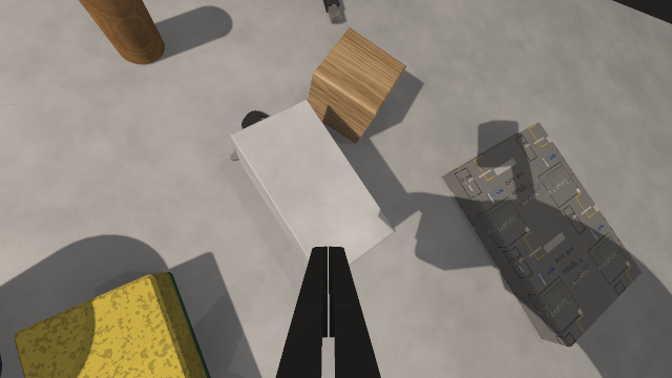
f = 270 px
Question: For this image, determine the depth of the spot at (x=169, y=172). [centimeters] Use a full sentence.
Answer: Measured from the camera, the spot at (x=169, y=172) is 21.8 cm away.

Question: I'm trying to figure out how much farther back the book seen at (x=543, y=233) is than the cylinder seen at (x=127, y=28). Any idea? [centimeters] Use a full sentence.
Answer: Seen from the camera, the book seen at (x=543, y=233) lies further off than the cylinder seen at (x=127, y=28) by about 5.0 cm.

Question: how far is it the spot at (x=411, y=333) to the box seen at (x=310, y=184)
[centimeters] Use a full sentence.
Answer: The Euclidean distance from the spot at (x=411, y=333) to the box seen at (x=310, y=184) measures 15.7 cm.

Question: How do the box seen at (x=310, y=184) and the spot at (x=141, y=149) compare, which is closer to the camera? Use a full sentence.
Answer: Between the box seen at (x=310, y=184) and the spot at (x=141, y=149), the lens is nearest to the box seen at (x=310, y=184).

